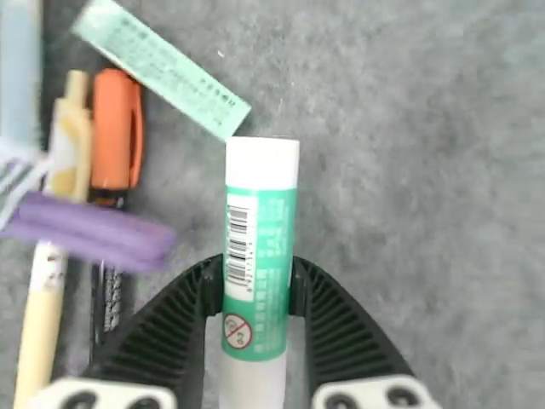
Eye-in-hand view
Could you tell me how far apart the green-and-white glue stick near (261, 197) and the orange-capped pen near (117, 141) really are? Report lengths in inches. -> 2.4 inches
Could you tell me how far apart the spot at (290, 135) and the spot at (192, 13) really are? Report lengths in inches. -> 2.3 inches
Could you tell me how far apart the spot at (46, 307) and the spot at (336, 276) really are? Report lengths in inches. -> 4.4 inches
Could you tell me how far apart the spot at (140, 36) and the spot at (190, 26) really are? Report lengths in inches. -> 1.0 inches
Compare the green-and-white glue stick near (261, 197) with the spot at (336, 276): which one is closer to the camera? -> the green-and-white glue stick near (261, 197)
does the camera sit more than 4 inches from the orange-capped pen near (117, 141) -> yes
